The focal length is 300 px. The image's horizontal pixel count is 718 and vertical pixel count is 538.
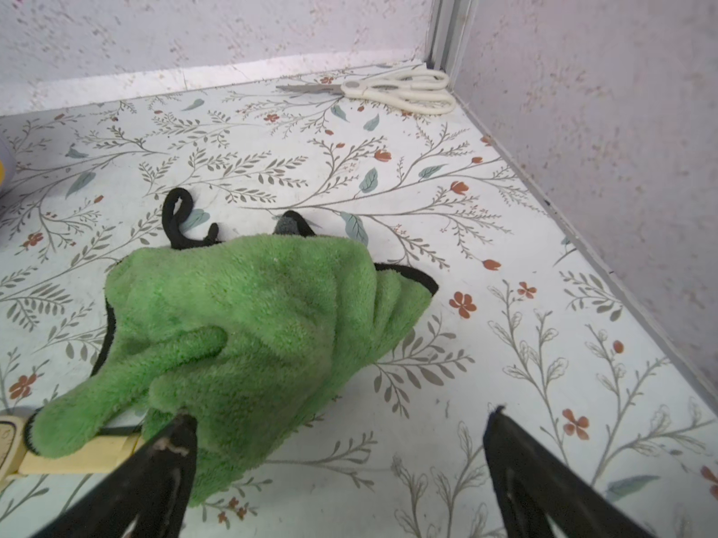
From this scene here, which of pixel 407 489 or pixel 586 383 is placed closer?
pixel 407 489

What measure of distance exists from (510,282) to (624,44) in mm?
205

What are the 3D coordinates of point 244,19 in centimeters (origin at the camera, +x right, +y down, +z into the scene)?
(-13.1, -26.7, 33.3)

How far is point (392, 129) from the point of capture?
30.3cm

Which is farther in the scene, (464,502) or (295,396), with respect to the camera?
(464,502)

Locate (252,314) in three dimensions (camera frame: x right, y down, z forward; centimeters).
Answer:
(-4.6, 1.8, 12.8)

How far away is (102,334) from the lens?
0.179 meters

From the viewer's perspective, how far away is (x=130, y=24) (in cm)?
30.7

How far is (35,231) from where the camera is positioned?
0.219 m

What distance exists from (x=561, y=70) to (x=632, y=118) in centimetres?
8.1

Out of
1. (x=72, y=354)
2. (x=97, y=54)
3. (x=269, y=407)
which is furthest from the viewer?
(x=97, y=54)

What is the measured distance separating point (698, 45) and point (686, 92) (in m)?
0.026

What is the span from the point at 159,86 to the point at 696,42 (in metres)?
0.479

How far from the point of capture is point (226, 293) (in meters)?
0.131

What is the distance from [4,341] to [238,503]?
6.93 inches

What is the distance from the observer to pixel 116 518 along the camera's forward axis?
0.059 m

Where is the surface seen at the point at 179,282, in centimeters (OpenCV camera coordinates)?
(-8.4, 0.6, 13.6)

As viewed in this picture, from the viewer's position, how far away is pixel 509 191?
0.854 ft

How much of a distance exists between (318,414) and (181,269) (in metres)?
0.099

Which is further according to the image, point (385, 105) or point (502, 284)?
point (385, 105)

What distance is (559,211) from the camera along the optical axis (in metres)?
0.317

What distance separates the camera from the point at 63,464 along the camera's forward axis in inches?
5.62

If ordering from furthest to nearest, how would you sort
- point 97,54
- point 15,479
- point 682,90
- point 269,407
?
point 97,54, point 682,90, point 15,479, point 269,407
